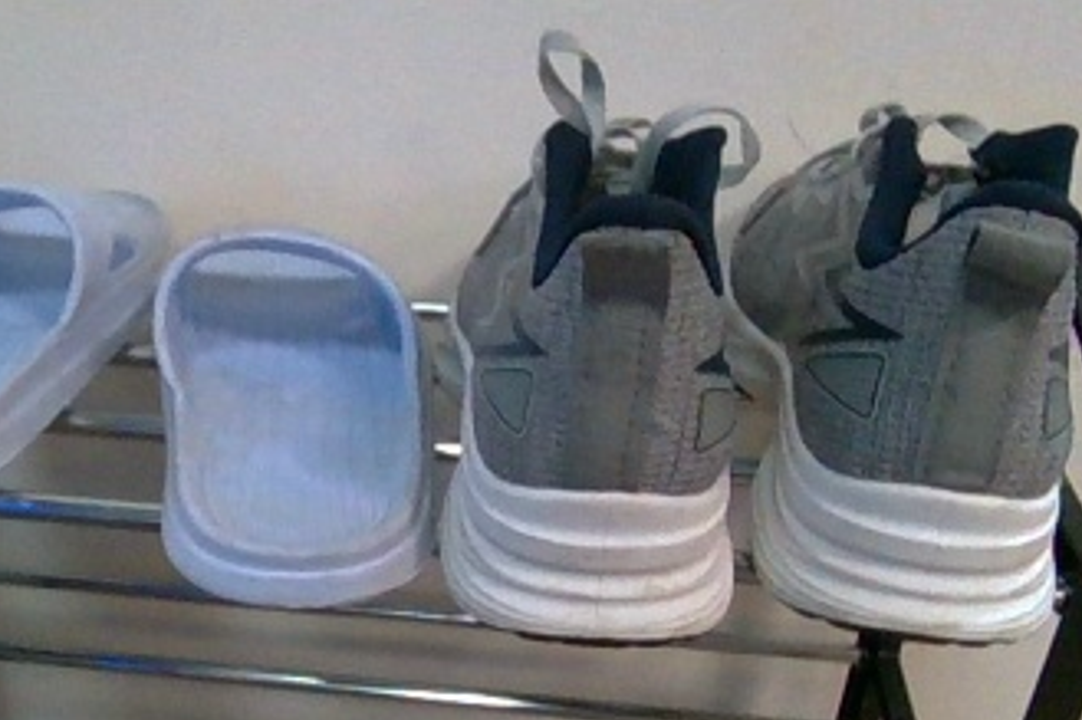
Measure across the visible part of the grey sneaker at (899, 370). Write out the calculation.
Actual span ≈ 13.7 cm
Edges: (884, 625), (915, 120)
Span in pixels = √((915 − 884)² + (625 − 120)²) = 506 px
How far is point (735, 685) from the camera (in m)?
0.683
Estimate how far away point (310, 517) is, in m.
0.382
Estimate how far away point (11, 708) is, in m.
0.750
